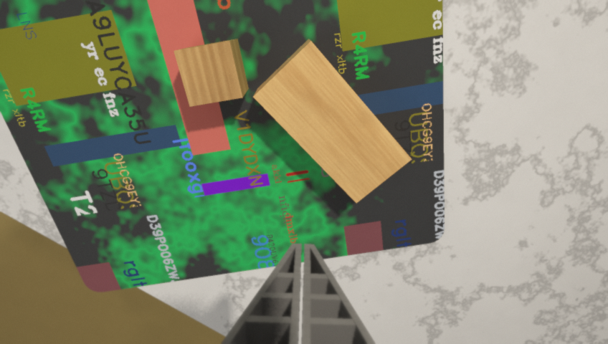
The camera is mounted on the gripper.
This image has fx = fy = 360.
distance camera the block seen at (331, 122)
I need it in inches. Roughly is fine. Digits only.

8

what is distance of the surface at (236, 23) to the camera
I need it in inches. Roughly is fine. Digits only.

8

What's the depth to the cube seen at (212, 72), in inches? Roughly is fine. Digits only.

8

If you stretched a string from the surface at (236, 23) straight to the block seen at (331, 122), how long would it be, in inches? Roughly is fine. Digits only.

3

